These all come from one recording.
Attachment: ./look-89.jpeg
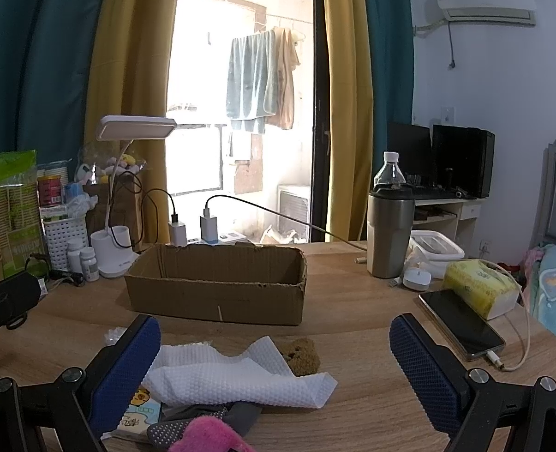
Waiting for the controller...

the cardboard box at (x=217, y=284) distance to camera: 35 centimetres
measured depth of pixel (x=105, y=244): 50 centimetres
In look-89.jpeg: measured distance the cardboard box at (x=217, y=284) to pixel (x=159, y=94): 57 centimetres
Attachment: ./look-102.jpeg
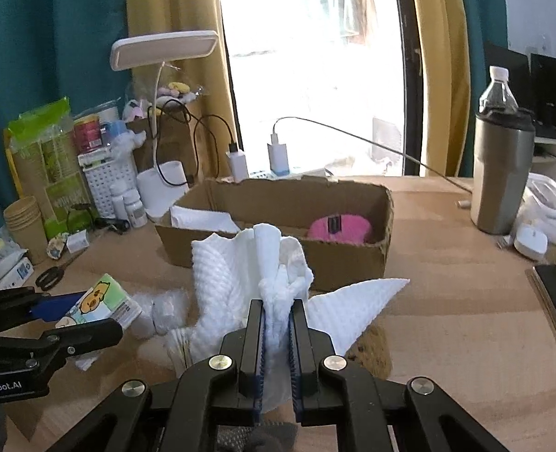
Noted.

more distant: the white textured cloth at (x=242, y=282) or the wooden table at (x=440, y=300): The wooden table
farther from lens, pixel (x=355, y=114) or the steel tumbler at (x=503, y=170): Pixel (x=355, y=114)
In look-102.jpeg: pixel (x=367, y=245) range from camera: 23 centimetres
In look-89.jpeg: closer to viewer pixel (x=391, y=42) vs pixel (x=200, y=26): Pixel (x=391, y=42)
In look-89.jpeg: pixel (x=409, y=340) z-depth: 9 centimetres
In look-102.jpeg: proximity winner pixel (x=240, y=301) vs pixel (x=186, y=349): Pixel (x=240, y=301)
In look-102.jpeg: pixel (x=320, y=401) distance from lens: 7 centimetres
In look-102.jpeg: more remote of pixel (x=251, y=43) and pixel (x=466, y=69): Pixel (x=251, y=43)
